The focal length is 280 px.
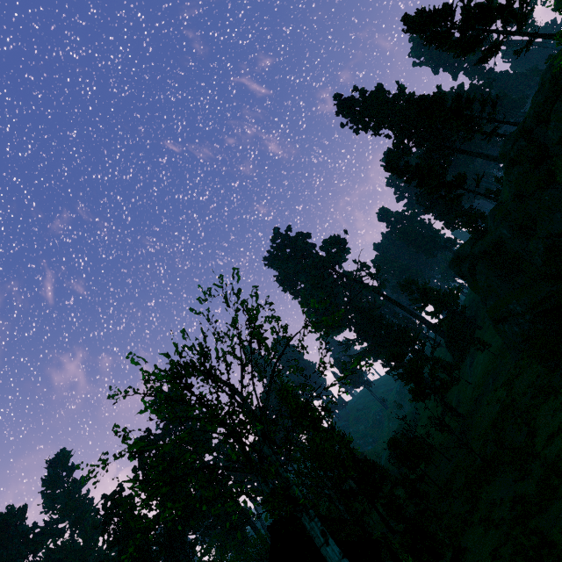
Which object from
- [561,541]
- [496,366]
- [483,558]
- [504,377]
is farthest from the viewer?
[496,366]

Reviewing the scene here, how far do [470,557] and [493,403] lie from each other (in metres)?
18.1

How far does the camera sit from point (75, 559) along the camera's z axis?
70125 millimetres

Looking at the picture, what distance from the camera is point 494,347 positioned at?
37.8 metres

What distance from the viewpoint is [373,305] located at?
78938 mm

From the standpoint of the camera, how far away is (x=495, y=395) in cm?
2838

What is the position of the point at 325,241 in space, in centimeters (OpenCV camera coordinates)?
(1129, -995, 7156)

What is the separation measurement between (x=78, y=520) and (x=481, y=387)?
349ft

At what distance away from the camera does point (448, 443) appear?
44594 mm

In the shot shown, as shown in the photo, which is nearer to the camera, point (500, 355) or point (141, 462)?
point (500, 355)

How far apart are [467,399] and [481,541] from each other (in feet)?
110

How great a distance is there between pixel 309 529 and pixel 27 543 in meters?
113

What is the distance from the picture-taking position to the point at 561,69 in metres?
20.6

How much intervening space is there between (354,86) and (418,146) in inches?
801

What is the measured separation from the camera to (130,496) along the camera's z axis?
6181cm

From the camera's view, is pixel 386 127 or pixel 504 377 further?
pixel 386 127

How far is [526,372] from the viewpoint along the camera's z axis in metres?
23.9

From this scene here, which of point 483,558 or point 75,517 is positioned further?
point 75,517

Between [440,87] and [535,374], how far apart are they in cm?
5300

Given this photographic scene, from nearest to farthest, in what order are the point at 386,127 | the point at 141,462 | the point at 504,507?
1. the point at 504,507
2. the point at 386,127
3. the point at 141,462

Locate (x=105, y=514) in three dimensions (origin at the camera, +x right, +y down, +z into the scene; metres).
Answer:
(-36.39, 48.43, 58.38)

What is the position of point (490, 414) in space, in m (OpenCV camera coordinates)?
(20.33, 13.00, 27.28)

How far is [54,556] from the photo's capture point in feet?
233
